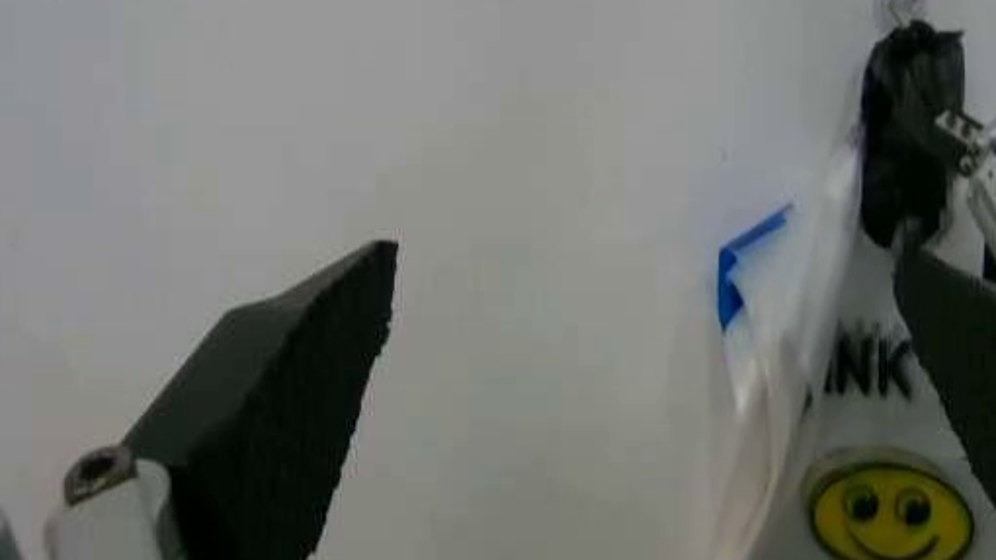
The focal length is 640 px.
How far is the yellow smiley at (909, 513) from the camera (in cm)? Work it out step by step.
True size ≈ 11.0 cm
Opposite edges: (809, 513), (971, 513)
Apparent size = 971 − 809 = 162 px
Depth = focal length × true size / apparent size = 640 × 11.0 / 162 = 43.5 cm
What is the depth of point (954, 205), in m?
0.45
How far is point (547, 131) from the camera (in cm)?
44.4
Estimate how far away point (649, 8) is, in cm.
44.6
